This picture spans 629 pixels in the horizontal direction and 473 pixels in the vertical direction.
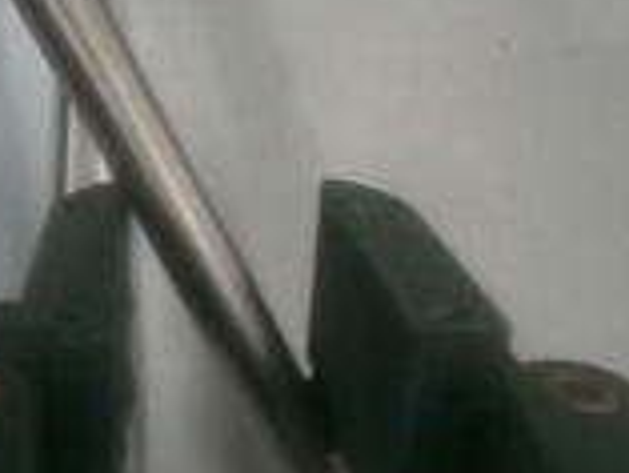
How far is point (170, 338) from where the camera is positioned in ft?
0.428

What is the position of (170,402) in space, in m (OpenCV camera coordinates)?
(-0.022, 0.025, 0.129)

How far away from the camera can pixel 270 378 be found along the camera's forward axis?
87mm

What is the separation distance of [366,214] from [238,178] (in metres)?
0.050

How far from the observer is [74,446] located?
0.231 ft

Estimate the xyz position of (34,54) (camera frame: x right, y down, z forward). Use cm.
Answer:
(-4.5, -3.0, 13.5)

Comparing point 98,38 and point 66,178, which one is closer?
point 98,38

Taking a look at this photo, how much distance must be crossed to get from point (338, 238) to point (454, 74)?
6.6 cm

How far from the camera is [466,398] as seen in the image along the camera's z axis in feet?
0.248

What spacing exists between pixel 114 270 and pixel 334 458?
0.031 meters

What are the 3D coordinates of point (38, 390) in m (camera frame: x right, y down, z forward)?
(-0.022, 0.012, 0.068)

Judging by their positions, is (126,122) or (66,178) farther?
(66,178)

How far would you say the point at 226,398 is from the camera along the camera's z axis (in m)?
0.130

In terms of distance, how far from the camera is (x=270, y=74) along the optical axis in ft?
0.466

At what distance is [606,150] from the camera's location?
15.0cm

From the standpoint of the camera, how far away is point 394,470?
7.8cm

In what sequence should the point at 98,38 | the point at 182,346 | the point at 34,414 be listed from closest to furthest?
the point at 34,414 < the point at 98,38 < the point at 182,346

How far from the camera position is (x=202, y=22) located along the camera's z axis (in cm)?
14.2

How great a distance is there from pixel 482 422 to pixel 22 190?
83mm

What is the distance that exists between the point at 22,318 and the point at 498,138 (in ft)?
0.313

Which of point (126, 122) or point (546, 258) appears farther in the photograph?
point (546, 258)

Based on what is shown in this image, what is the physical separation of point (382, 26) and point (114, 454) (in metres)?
0.096

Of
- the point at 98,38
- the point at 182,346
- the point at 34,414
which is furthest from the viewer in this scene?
the point at 182,346
